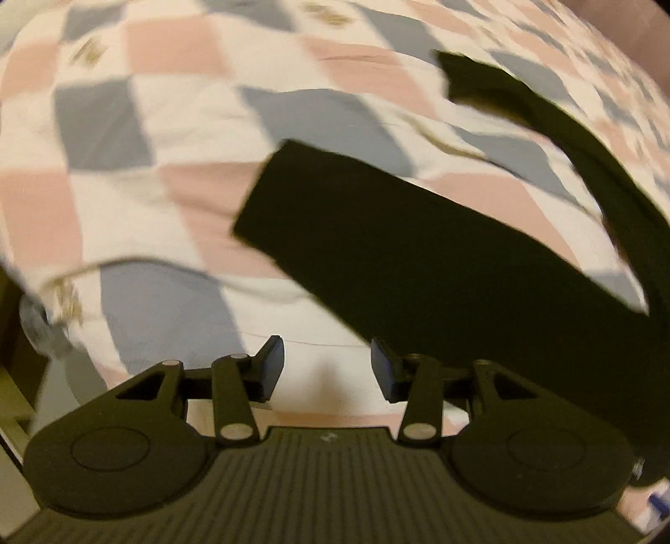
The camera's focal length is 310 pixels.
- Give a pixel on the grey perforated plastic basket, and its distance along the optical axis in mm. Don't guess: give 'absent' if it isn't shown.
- absent
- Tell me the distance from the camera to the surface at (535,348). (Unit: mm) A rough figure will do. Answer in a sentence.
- Relative to the camera, the surface at (535,348) sits at a depth of 253 millimeters.
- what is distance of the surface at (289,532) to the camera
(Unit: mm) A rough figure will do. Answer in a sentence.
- In camera coordinates, the surface at (289,532) has a depth of 35 millimeters.
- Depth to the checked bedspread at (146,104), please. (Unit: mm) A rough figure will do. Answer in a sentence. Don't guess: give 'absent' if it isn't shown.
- Along the camera's viewing axis, the checked bedspread at (146,104) is 268 millimeters out.
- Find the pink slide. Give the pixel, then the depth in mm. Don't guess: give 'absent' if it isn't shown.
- absent
